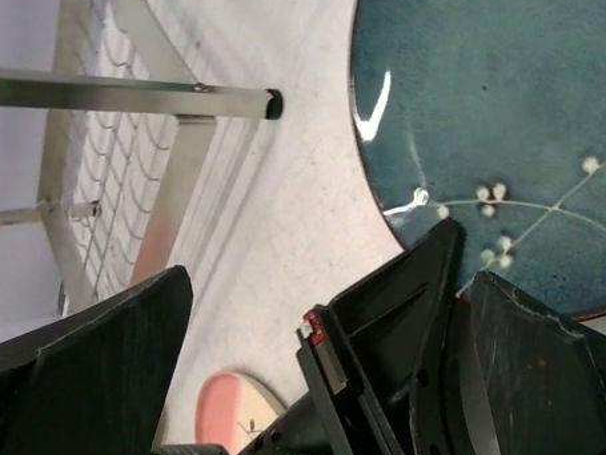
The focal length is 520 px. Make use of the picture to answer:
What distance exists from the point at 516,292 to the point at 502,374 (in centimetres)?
2.0

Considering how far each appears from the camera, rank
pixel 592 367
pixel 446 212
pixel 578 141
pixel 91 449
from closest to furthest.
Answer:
1. pixel 592 367
2. pixel 91 449
3. pixel 578 141
4. pixel 446 212

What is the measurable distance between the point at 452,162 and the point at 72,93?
8.66 inches

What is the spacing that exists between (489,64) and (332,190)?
0.479 ft

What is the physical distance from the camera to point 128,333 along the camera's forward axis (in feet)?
0.37

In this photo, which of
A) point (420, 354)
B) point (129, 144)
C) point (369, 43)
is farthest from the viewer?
point (129, 144)

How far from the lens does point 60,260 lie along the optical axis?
68.2cm

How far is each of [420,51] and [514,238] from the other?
0.358 ft

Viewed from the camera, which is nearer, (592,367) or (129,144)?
(592,367)

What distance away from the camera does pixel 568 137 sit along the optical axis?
0.706 ft

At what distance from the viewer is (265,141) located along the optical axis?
0.42 m

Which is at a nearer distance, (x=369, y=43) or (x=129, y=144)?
(x=369, y=43)

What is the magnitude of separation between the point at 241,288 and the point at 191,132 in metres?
0.16

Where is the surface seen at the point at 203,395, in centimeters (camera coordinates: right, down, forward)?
(-10.0, 17.0, 53.7)

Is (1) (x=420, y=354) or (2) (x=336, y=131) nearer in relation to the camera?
(1) (x=420, y=354)

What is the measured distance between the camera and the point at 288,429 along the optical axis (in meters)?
0.27

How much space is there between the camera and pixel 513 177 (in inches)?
9.28

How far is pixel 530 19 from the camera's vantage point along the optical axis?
22.3 cm

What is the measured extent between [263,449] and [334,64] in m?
0.24

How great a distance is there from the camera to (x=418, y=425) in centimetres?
22.3

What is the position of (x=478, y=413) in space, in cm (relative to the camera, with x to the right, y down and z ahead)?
(9.7, 10.2, 27.9)

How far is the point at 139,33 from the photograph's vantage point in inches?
16.16

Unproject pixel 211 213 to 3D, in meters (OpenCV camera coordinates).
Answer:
(-0.086, -0.013, 0.503)
